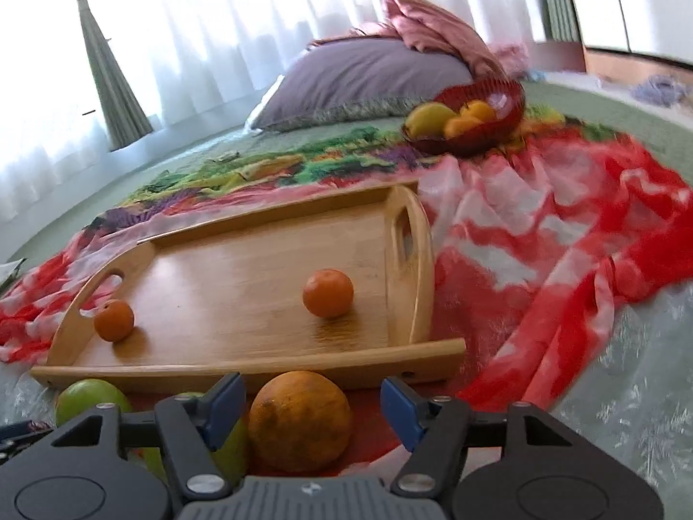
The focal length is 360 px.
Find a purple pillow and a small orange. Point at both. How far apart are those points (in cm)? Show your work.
Purple pillow: pixel (359, 78), depth ≈ 83.6 cm
Small orange: pixel (329, 291), depth ≈ 23.7 cm
Gap in the image plane ≈ 57.8 cm
Depth gap = 83.6 - 23.7 = 59.9 cm
Total distance = √(gap in the image plane² + depth gap²) = √(57.8² + 59.9²) = 83.2 cm
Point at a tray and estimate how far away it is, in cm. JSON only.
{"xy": [213, 293], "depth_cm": 32.5}
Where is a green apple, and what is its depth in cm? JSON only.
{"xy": [84, 394], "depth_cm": 19.2}
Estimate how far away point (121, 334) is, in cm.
29.6
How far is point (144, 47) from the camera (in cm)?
139.1
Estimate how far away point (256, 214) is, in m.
0.417
